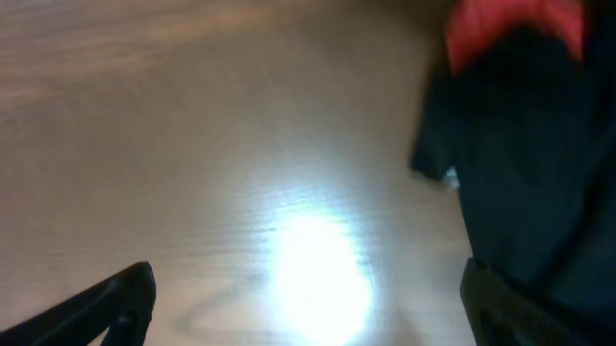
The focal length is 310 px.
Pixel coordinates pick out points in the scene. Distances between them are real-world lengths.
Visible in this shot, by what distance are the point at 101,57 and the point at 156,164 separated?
0.289ft

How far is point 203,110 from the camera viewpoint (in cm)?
22.6

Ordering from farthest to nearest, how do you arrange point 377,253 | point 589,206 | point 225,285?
point 225,285
point 377,253
point 589,206

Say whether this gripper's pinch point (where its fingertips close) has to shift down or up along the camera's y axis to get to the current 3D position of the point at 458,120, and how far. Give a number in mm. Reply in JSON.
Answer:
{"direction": "up", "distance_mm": 62}

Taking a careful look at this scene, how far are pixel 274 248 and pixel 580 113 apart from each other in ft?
0.683

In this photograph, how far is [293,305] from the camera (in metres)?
0.256

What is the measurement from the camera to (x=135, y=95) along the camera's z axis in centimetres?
23.3

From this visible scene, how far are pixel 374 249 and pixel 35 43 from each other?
0.301m

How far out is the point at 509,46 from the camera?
16.1cm

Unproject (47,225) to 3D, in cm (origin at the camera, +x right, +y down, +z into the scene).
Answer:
(-23.5, 4.9, 28.2)

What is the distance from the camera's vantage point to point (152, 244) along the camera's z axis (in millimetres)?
266

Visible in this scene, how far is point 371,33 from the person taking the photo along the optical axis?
0.193m

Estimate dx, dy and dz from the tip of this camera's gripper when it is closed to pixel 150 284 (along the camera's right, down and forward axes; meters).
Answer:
(-0.047, 0.000, -0.001)

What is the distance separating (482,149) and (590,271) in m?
0.103

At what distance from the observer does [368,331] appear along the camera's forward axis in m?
0.249

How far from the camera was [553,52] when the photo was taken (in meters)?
0.153

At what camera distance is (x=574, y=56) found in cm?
15.3

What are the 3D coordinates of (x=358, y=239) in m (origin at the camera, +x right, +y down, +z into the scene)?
(0.039, 0.050, 0.231)

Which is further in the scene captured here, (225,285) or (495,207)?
(225,285)

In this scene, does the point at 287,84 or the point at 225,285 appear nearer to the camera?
the point at 287,84

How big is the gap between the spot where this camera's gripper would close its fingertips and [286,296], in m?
0.174

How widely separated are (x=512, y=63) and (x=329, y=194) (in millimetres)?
132

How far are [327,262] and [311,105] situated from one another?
4.70 inches

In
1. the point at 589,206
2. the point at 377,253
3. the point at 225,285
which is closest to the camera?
the point at 589,206

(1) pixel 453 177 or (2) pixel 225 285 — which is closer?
(1) pixel 453 177

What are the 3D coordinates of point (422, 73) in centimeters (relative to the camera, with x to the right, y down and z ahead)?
(7.3, -6.1, 19.4)

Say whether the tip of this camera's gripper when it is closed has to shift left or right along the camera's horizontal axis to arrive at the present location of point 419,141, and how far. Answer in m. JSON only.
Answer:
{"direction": "right", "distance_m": 0.071}
